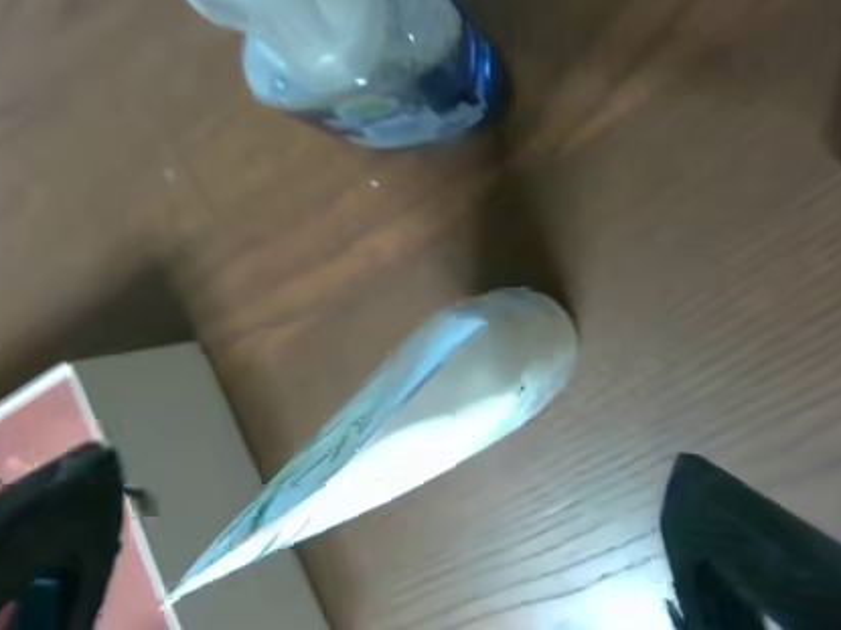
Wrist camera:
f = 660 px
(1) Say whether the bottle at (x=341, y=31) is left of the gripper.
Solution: yes
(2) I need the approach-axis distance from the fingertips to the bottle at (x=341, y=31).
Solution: Looks like 13.0 centimetres.
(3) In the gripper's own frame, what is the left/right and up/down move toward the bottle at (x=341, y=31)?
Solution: You'd move 1.4 centimetres to the left and 5.3 centimetres up.
